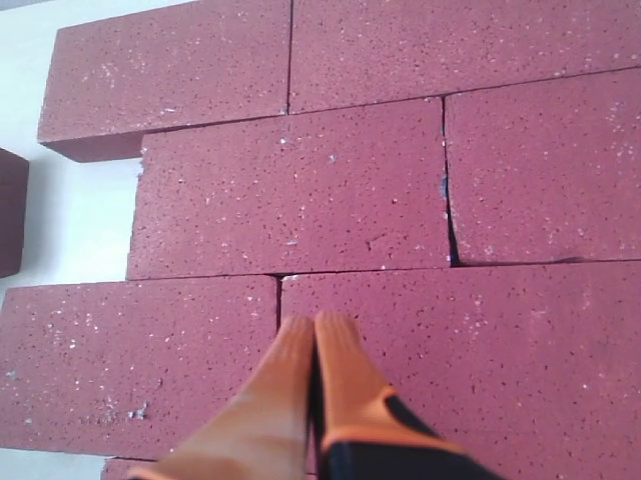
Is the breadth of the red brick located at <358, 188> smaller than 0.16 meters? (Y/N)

Y

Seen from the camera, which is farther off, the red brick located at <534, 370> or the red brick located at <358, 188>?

the red brick located at <358, 188>

